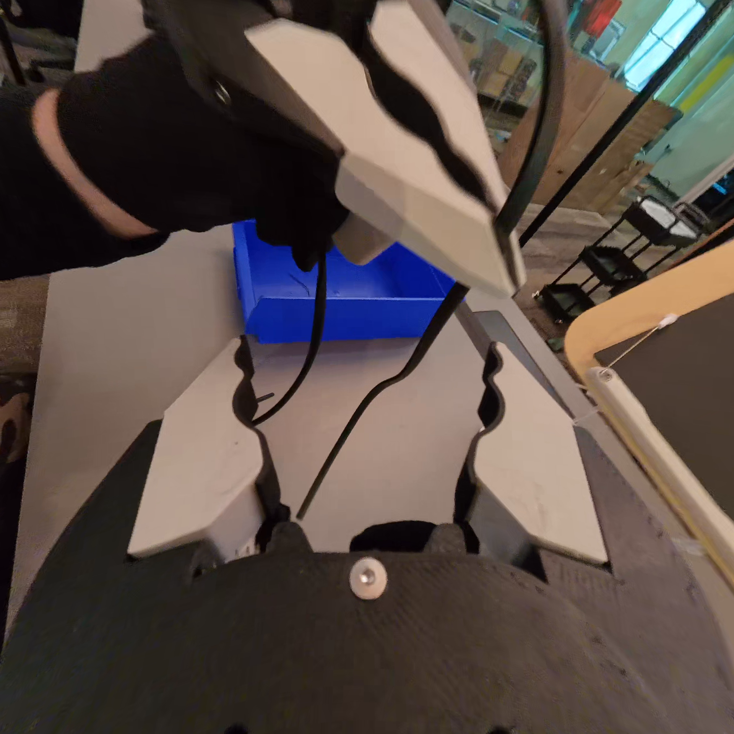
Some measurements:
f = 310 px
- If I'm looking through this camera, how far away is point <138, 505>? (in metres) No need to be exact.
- Close to 0.06 m.
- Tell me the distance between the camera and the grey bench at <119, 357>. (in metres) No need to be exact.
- Looks like 0.35 m.
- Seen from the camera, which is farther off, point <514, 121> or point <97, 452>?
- Point <514, 121>, it's more distant.
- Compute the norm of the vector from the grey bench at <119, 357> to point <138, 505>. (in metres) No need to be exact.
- Roughly 0.37 m.
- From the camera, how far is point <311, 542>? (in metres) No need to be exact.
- I'd say 0.31 m.
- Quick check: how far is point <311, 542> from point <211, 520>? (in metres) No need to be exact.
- I'd say 0.28 m.
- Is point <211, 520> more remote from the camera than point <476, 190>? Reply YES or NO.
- NO
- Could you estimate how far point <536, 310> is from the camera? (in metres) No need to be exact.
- The camera is 2.01 m from point <536, 310>.
